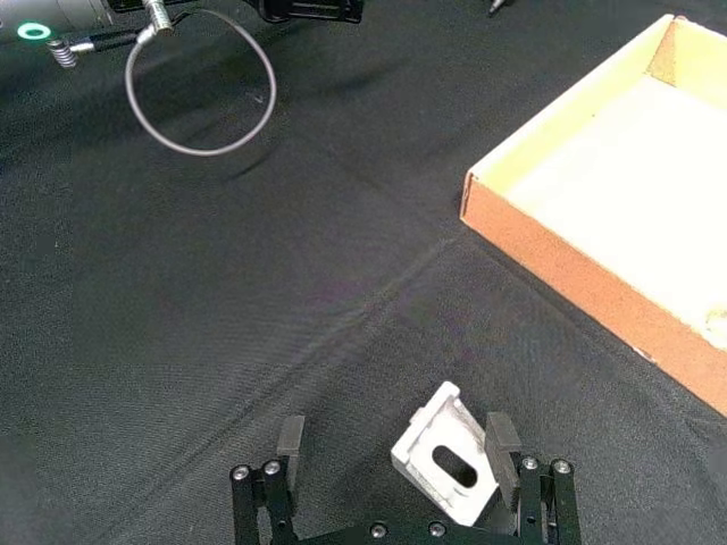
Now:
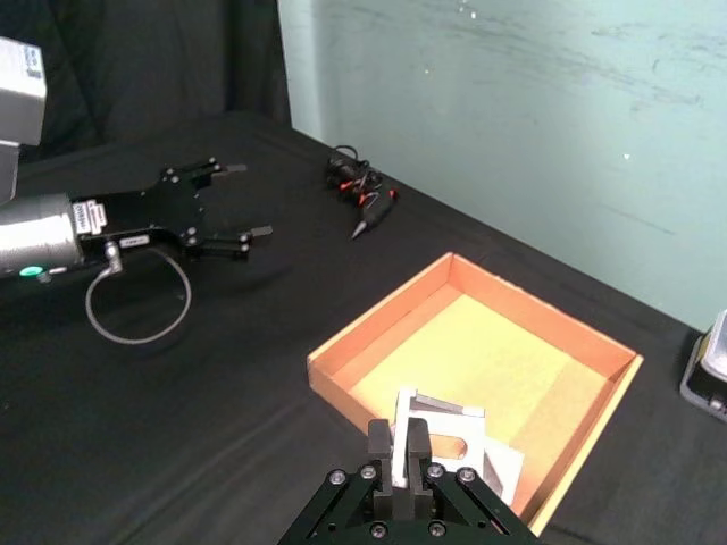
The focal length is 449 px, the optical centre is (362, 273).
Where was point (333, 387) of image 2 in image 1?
[510, 215]
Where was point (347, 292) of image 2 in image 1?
[493, 88]
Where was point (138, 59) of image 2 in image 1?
out of view
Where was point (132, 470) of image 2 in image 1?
[229, 329]
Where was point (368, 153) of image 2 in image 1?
out of view
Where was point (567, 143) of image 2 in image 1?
out of view
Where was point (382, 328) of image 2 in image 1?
[560, 136]
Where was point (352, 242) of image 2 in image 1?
[491, 18]
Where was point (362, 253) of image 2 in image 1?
[508, 35]
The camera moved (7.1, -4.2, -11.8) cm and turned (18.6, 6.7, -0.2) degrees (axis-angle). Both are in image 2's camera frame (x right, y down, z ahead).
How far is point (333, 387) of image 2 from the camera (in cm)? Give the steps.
Same point in image 1: (510, 215)
Lens distortion: small
With the camera's turn undone = (510, 215) rotated by (-18.6, -6.7, 0.2) degrees = (455, 362)
Disparity in x = 455 - 333 = 122 px
Pixels from centre = 455 - 362 = 93 px
Depth = (focal length · move right - pixels from centre · move ahead) / disparity = (449 · 7.1 - 93 · (-11.8)) / 122 = (3187.9 - (-1097.4)) / 122 = 4285.3 / 122 = 35.1 cm
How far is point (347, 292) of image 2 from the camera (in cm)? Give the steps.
Same point in image 1: (493, 88)
Lens distortion: small
With the camera's turn undone = (493, 88) rotated by (-18.6, -6.7, 0.2) degrees = (430, 246)
Disparity in x = 430 - 347 = 83 px
Pixels from centre = 430 - 362 = 68 px
Depth = (focal length · move right - pixels from centre · move ahead) / disparity = (449 · 7.1 - 68 · (-11.8)) / 83 = (3187.9 - (-802.4)) / 83 = 3990.3 / 83 = 48.1 cm
